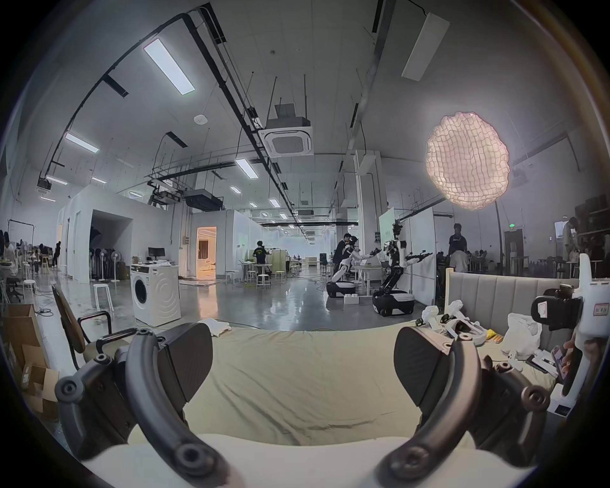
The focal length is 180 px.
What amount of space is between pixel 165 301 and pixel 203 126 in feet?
17.899

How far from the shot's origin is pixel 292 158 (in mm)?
6986

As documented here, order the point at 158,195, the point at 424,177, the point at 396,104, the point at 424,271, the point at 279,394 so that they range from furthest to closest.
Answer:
the point at 424,177 > the point at 158,195 > the point at 396,104 > the point at 424,271 > the point at 279,394

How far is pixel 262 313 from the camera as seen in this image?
9.989 ft

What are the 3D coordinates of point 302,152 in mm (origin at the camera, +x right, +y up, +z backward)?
(-67, 2017, -3637)

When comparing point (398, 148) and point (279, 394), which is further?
point (398, 148)

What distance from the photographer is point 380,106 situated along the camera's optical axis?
3.919 m

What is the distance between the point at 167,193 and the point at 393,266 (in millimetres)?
8024

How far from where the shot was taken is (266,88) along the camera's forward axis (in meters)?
3.402

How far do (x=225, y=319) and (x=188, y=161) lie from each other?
6.930 meters

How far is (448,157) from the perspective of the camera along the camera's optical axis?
1.108 m

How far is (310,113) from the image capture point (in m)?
4.495

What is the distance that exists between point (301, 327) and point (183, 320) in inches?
72.84

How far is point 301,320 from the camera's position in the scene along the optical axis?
8.982 ft

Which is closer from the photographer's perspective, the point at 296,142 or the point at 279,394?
the point at 279,394

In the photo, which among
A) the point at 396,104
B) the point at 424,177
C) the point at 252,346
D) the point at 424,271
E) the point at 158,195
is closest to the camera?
the point at 252,346

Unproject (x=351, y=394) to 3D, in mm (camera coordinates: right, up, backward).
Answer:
(171, -551, -496)

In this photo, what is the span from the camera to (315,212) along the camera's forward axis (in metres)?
8.672

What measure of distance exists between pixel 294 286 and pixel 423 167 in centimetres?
776.1

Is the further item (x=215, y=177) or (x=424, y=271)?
(x=215, y=177)

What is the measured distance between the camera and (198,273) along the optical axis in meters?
6.786

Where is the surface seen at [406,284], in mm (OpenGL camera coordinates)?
(2307, -910, -3634)

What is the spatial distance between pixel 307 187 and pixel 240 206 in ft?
11.415
